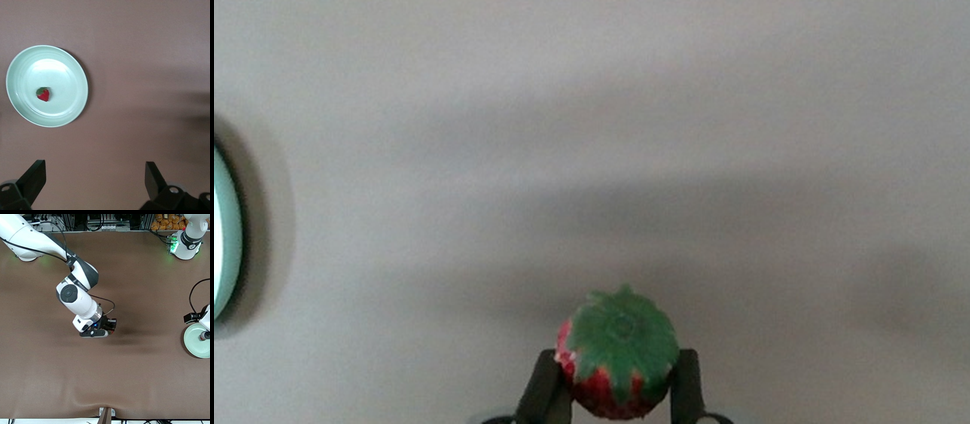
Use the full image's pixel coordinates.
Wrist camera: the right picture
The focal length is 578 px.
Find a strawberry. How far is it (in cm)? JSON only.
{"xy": [613, 354], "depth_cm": 14.2}
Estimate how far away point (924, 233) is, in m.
0.249
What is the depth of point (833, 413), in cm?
26.9
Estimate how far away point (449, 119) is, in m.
0.351
